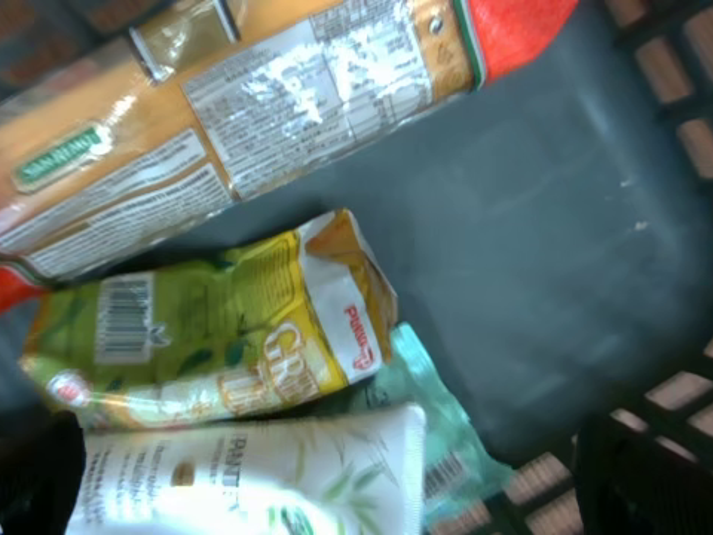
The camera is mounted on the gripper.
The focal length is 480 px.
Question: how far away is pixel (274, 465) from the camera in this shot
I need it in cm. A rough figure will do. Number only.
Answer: 16

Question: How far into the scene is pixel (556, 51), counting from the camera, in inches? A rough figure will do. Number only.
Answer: 8

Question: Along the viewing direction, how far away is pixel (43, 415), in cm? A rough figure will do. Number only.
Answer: 21

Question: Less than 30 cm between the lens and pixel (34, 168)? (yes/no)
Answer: yes

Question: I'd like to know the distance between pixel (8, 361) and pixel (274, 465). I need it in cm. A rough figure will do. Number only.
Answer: 14

